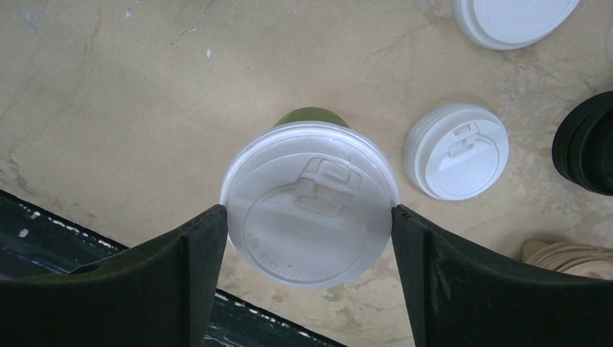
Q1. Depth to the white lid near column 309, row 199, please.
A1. around 14.4 cm

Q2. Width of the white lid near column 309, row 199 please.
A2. around 8.1 cm

